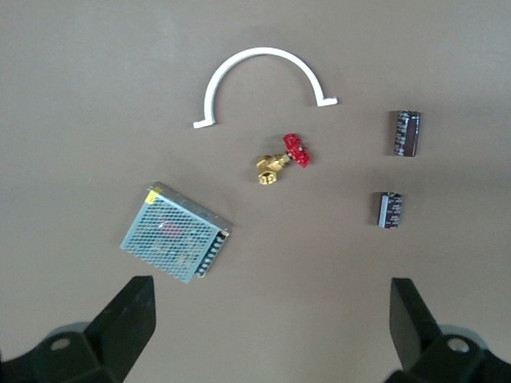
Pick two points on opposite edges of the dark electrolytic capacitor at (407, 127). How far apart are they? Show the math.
Actual span ≈ 6.3 cm
Edge pixels: (404, 156), (409, 110)
Apparent span = sqrt((409 - 404)^2 + (156 - 110)^2) = 46 px
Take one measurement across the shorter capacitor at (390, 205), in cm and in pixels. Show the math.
Actual span ≈ 5.2 cm
Edge pixels: (388, 228), (392, 192)
Apparent span = sqrt((392 - 388)^2 + (228 - 192)^2) = 36 px
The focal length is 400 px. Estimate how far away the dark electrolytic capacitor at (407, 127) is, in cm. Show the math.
Depth = focal length * actual span / apparent span = 400 * 6.3 / 46 = 54.8 cm
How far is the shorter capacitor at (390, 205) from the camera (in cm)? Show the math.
Depth = focal length * actual span / apparent span = 400 * 5.2 / 36 = 57.8 cm
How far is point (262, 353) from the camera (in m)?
0.63
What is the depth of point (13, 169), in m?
0.58
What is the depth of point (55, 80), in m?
0.56
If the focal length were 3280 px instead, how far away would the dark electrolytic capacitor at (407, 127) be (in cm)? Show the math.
Depth = focal length * actual span / apparent span = 3280 * 6.3 / 46 = 449.2 cm
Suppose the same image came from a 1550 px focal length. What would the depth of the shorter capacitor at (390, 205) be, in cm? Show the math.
Depth = focal length * actual span / apparent span = 1550 * 5.2 / 36 = 223.9 cm
